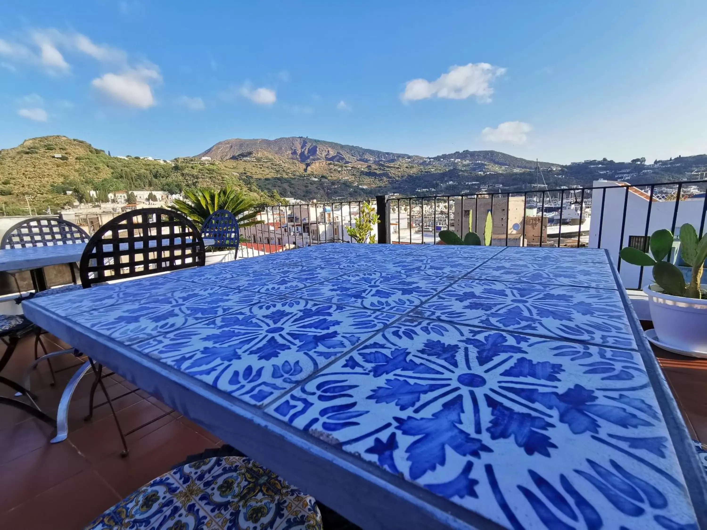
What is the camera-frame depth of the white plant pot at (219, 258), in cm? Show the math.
Opposite edges: (205, 258), (234, 255)
True span across the line of sight: about 34.0 cm
Apparent span = sqrt((234 - 205)^2 + (258 - 255)^2) = 29 px
Focal length: about 320 px
Distance from the camera = focal length * true span / apparent span = 320 * 34.0 / 29 = 375.2 cm
